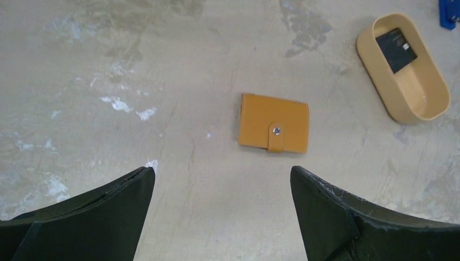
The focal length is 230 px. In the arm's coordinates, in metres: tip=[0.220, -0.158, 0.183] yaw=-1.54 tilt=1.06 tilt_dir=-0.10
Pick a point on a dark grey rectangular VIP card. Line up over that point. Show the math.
Dark grey rectangular VIP card: pixel (400, 54)
Going straight down, the gripper lands at: (195, 178)
Offset right in the picture ~ 0.340 m
Offset up in the picture ~ 0.214 m
Picture right, in the arm's axes = (cos(yaw), sin(yaw)) = (cos(-1.54), sin(-1.54)) = (0.031, -1.000)
Picture up, in the arm's axes = (-sin(yaw), cos(yaw)) = (1.000, 0.031)
Move = offset right * picture right + offset up * picture up = 0.340 * (0.031, -1.000) + 0.214 * (1.000, 0.031) = (0.225, -0.333) m
Target = tip + move = (0.220, -0.158) + (0.225, -0.333) = (0.445, -0.491) m
Distance to move = sqrt(0.225**2 + (-0.333)**2) = 0.402 m
Lined up already (within 0.02 m)? 0.402 >= 0.02, so no
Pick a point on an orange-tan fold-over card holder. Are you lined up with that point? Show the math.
Orange-tan fold-over card holder: pixel (273, 117)
Going straight down, the gripper lands at: (195, 178)
Offset right in the picture ~ 0.104 m
Offset up in the picture ~ 0.086 m
Picture right, in the arm's axes = (cos(yaw), sin(yaw)) = (cos(-1.54), sin(-1.54)) = (0.031, -1.000)
Picture up, in the arm's axes = (-sin(yaw), cos(yaw)) = (1.000, 0.031)
Move = offset right * picture right + offset up * picture up = 0.104 * (0.031, -1.000) + 0.086 * (1.000, 0.031) = (0.089, -0.101) m
Target = tip + move = (0.220, -0.158) + (0.089, -0.101) = (0.309, -0.259) m
Distance to move = sqrt(0.089**2 + (-0.101)**2) = 0.135 m
Lined up (within 0.02 m)? 0.135 >= 0.02, so no
